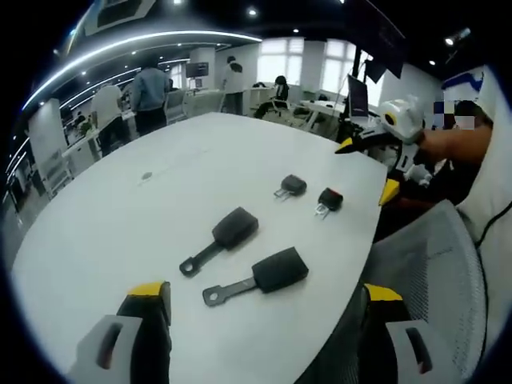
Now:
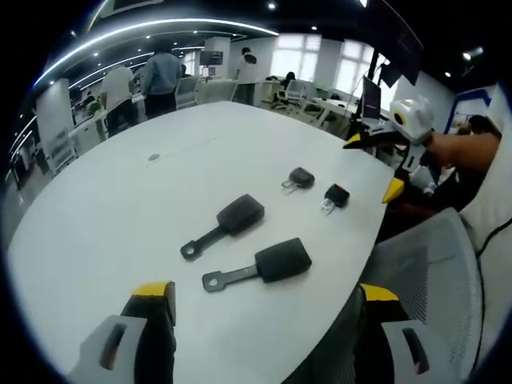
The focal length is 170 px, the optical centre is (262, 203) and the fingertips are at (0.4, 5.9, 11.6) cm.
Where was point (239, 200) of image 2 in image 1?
[233, 214]
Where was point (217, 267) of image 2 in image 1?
[216, 282]
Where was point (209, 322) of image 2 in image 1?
[211, 335]
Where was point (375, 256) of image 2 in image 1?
[374, 256]
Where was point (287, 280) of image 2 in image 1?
[285, 289]
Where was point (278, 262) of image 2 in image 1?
[275, 272]
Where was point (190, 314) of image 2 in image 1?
[192, 327]
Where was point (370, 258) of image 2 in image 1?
[368, 259]
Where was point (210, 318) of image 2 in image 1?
[213, 330]
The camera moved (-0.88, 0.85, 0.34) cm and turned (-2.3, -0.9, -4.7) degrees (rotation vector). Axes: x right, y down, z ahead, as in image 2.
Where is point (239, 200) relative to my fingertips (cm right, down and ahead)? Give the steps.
In image 1: (233, 214)
Lens distortion: small
With the camera's turn undone = (233, 214) rotated by (2.3, 0.9, 4.7) degrees = (235, 205)
Disparity in y = 205 − 200 = 5 px, too small to triangulate
Depth by eye ≈ 29.1 cm
Right of the camera = (x − centre x) × depth / focal length = (239 − 262) × 29.1 / 170 = -3.9 cm
Down from the camera = (y − centre y) × depth / focal length = (200 − 203) × 29.1 / 170 = -0.5 cm
Offset = (right, down, depth) − fingertips = (-3.9, -0.5, 29.1) − (0.4, 5.9, 11.6) = (-4.3, -6.4, 17.5) cm
Is that point where the fingertips would close? no
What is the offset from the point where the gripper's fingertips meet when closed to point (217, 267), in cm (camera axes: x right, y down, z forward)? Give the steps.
In image 1: (216, 282)
Lens distortion: small
With the camera's turn undone = (216, 282) rotated by (2.3, 0.9, 4.7) degrees = (214, 270)
Disparity in x = 214 − 217 = -3 px, too small to triangulate
Depth by eye ≈ 23.1 cm
Right of the camera ≈ -6.7 cm
Down from the camera ≈ 9.3 cm
Offset = (right, down, depth) − fingertips = (-6.7, 9.3, 23.1) − (0.4, 5.9, 11.6) = (-7.1, 3.4, 11.5) cm
Is that point where the fingertips would close? no
